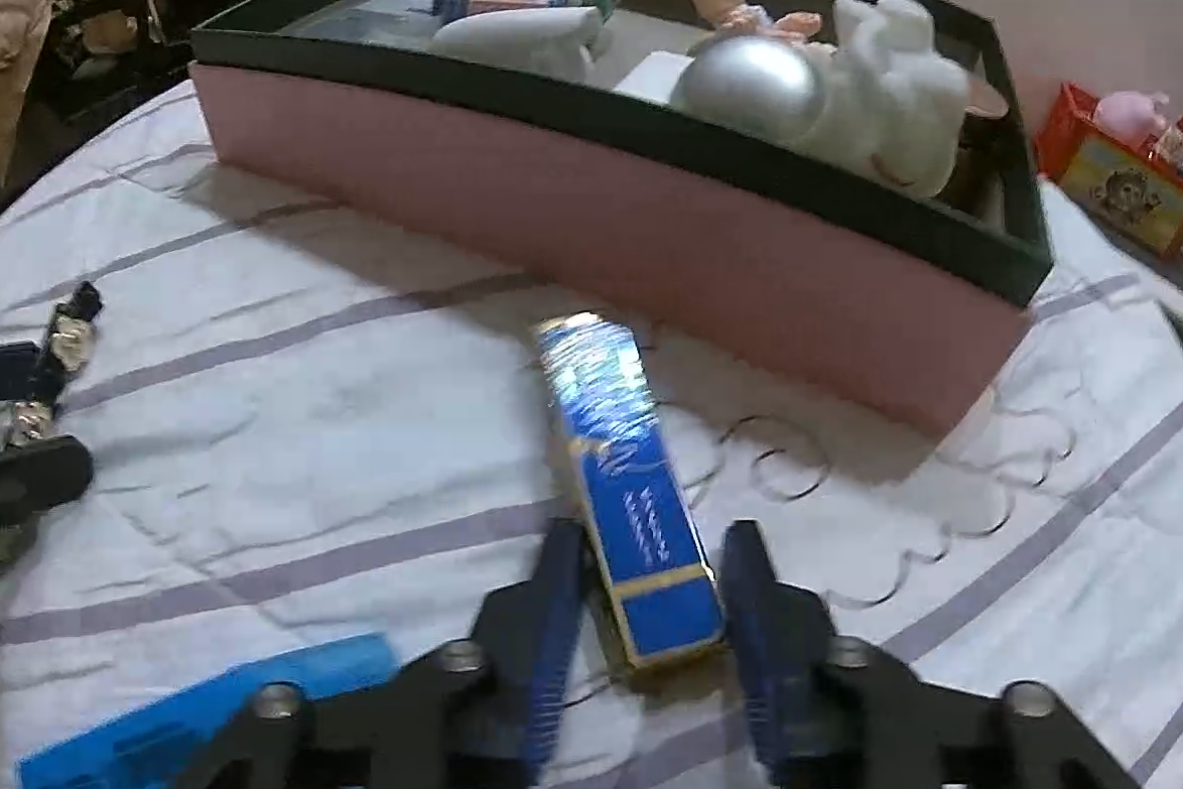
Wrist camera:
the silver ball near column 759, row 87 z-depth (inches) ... 5
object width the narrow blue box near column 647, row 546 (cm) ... 2
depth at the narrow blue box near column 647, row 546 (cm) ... 11
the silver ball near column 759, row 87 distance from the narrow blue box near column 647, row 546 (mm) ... 100
